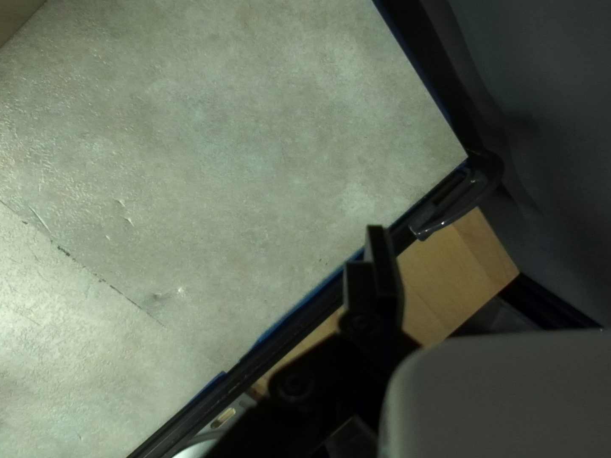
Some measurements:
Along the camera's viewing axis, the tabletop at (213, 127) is 0.351 m out.
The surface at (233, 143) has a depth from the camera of 0.359 m.
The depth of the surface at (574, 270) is 0.554 m.
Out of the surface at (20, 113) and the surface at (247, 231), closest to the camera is the surface at (20, 113).
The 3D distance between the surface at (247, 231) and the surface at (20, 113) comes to 0.182 m.
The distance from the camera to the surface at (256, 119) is 0.357 m.
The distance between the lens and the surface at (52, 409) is 0.400 m.
